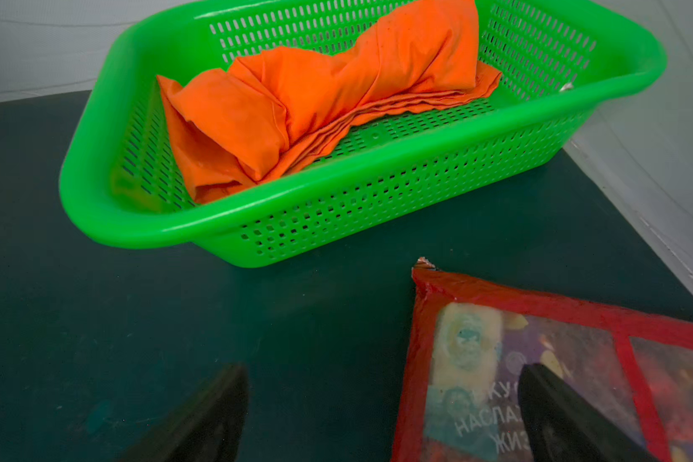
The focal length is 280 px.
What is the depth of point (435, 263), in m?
0.226
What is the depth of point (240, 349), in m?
0.190
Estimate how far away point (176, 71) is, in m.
0.264
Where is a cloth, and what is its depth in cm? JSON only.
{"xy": [255, 118], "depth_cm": 23.1}
